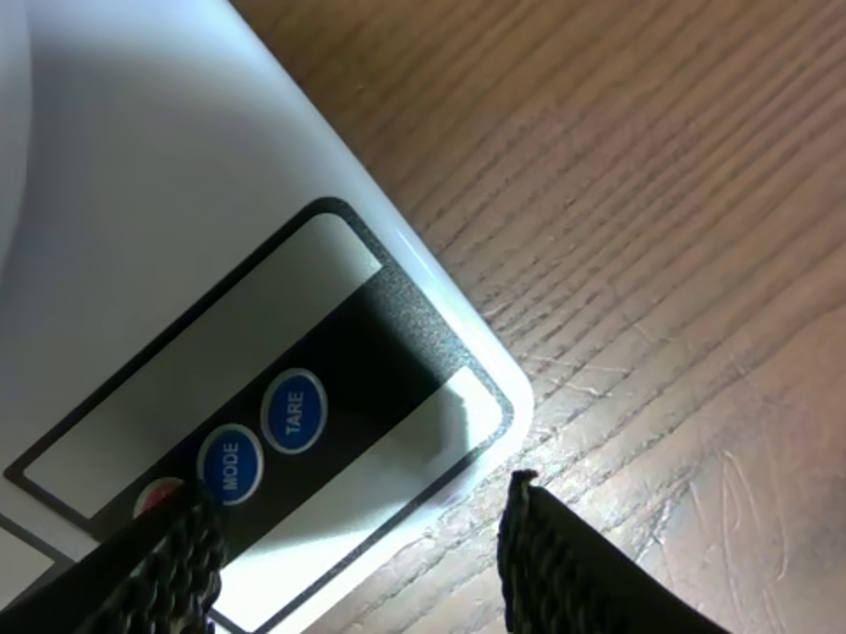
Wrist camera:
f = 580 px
Prompt: Please report the left/right offset of the display from the gripper. [cm] Just the number. Positive means left.
Response: 2.6

Prompt: fingertips to the display, forward component along the approach axis only? [cm] Just the number.
Response: 0.7

Prompt: Teleop check: in the wrist view, should I jog up or down to line up with the display, and how far? [cm] Just the number. Count down as positive.
Response: -2.7

